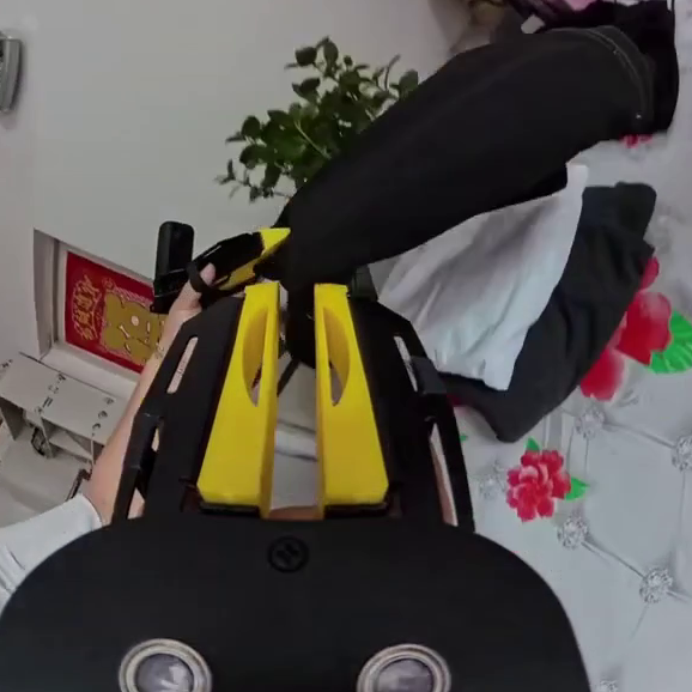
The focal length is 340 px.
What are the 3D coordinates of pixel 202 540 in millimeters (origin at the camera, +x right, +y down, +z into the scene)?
(-21, 33, 48)

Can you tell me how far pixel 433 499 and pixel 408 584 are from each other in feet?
0.069

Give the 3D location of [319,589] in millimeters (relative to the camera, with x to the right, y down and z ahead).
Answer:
(-2, 38, 46)

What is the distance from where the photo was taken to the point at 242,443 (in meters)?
0.069

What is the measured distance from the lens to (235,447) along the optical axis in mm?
69

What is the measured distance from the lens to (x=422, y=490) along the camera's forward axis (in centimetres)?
6.8

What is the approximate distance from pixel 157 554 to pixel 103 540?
0.035 ft

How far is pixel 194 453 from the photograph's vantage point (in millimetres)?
66

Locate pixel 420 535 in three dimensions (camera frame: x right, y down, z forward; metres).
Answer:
(0.014, 0.033, 0.055)

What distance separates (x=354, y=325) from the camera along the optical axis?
0.333ft

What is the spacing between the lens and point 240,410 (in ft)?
0.248

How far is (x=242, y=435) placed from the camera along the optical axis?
0.071 m

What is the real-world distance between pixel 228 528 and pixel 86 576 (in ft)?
0.085

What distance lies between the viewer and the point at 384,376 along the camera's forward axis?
0.290 feet

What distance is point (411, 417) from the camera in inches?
3.18
